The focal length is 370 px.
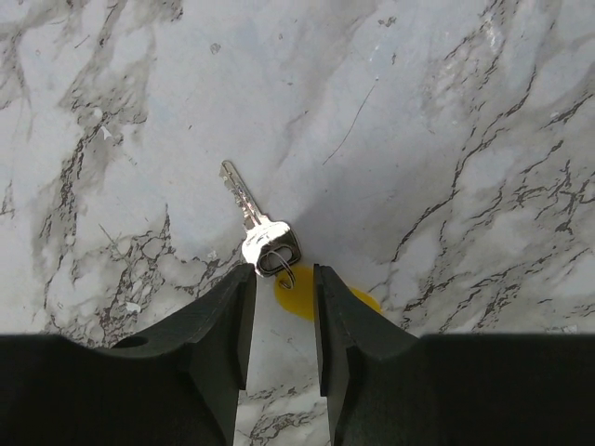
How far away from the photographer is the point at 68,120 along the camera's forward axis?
17.0 centimetres

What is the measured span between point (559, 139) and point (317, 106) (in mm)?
88

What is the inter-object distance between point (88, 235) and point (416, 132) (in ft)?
0.530

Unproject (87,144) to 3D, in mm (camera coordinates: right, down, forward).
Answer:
(-101, -39, 171)

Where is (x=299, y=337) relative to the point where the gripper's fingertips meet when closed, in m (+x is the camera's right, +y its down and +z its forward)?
(0.006, 0.032, 0.017)

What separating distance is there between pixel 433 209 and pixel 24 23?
0.199 m

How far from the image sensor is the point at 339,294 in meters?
0.108

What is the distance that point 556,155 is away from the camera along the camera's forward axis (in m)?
0.129

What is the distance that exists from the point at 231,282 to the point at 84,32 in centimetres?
13.4

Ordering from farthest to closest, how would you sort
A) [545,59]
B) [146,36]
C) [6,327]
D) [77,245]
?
[6,327] > [77,245] > [146,36] > [545,59]

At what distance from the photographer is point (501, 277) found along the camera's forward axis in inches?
5.57

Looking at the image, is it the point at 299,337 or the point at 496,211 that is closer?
the point at 496,211

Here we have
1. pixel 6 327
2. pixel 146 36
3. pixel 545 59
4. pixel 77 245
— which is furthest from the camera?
pixel 6 327

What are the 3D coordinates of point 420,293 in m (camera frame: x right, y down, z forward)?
(0.050, 0.027, 0.150)

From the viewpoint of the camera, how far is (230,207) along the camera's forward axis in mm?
161

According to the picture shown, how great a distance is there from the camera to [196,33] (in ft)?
0.487

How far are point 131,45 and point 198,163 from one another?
0.189 ft

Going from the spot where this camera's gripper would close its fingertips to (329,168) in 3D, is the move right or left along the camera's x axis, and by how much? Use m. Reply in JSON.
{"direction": "right", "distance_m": 0.018}

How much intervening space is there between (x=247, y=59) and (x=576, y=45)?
0.117 metres

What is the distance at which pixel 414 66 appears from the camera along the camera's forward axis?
0.133 metres

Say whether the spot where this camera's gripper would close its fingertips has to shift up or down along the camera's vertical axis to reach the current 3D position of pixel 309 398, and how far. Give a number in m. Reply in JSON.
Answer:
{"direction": "down", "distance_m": 0.062}

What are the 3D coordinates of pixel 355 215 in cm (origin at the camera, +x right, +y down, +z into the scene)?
(2.2, -0.5, 14.9)

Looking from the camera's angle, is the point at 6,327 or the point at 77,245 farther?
the point at 6,327

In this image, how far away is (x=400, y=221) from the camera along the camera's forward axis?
5.74 inches

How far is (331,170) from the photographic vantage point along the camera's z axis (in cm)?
14.8

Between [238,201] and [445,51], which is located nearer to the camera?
[445,51]

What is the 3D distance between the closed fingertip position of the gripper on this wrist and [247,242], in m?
0.024
